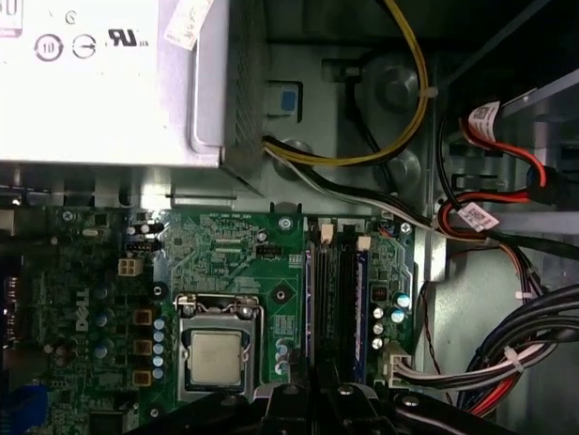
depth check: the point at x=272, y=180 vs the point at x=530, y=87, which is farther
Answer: point at x=272, y=180
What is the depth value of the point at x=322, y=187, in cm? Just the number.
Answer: 22
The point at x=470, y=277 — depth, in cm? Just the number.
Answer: 24
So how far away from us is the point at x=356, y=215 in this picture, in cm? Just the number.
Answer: 23
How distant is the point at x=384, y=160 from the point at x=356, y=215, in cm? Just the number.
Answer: 4
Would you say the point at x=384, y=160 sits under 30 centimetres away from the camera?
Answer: yes
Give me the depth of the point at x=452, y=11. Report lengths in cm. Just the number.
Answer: 18
